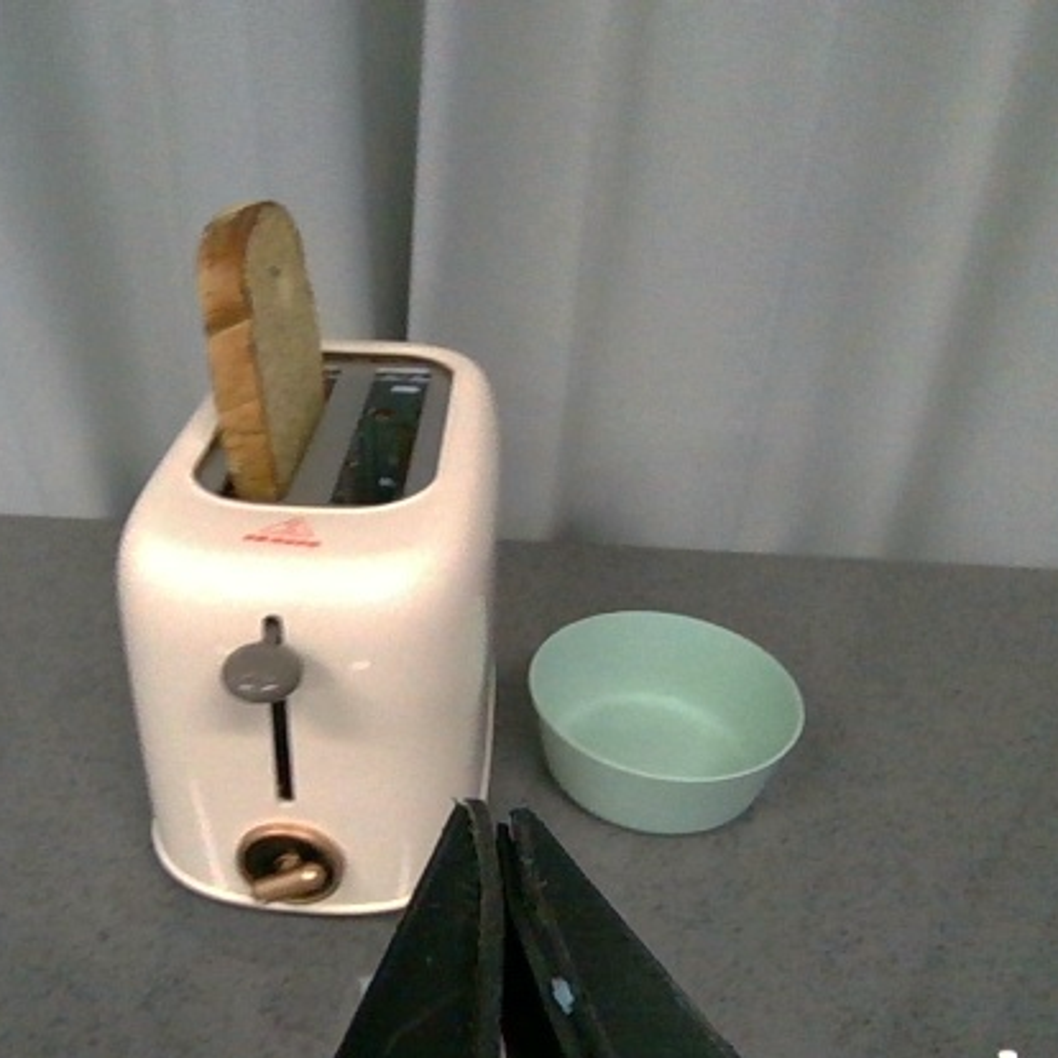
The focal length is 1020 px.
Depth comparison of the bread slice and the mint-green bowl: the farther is the mint-green bowl.
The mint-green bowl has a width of 12 cm.
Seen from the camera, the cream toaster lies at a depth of 31 cm.
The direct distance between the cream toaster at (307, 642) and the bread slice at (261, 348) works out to 11 cm.
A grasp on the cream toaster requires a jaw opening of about 12 cm.
